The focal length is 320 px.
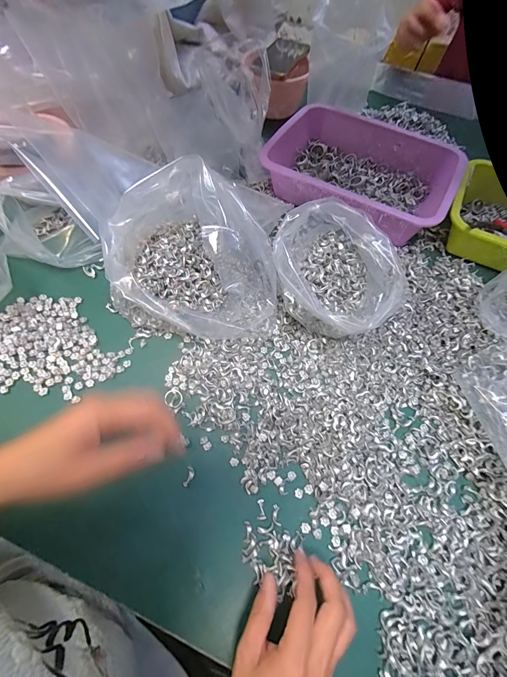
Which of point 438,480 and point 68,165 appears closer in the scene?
point 438,480

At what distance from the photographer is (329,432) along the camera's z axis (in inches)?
14.50

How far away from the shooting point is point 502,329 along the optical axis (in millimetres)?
410

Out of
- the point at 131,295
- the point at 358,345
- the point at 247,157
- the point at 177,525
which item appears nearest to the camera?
the point at 177,525

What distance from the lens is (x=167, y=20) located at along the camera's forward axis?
0.558 meters

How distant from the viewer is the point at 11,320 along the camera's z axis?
0.429 metres

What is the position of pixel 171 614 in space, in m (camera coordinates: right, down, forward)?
(-0.074, 0.250, 0.291)

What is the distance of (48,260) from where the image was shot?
0.459 m

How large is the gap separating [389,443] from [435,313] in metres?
0.205

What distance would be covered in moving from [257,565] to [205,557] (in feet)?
0.168

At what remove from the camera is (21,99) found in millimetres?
515

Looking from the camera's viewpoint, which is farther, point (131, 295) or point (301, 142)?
point (301, 142)

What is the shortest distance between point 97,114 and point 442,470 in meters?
0.760

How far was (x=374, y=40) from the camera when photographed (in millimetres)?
509

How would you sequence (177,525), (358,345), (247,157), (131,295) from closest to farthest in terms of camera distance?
(177,525)
(131,295)
(358,345)
(247,157)

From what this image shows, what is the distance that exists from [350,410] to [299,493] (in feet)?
0.369

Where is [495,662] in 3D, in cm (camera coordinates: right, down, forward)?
(21.1, 28.2, 28.0)

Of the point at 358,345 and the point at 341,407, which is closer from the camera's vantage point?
the point at 341,407

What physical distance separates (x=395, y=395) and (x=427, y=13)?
673 mm

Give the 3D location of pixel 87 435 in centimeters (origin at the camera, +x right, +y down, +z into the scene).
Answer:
(-11.7, 6.8, 22.6)

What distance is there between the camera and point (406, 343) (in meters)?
0.432

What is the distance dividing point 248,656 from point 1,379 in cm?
39.0
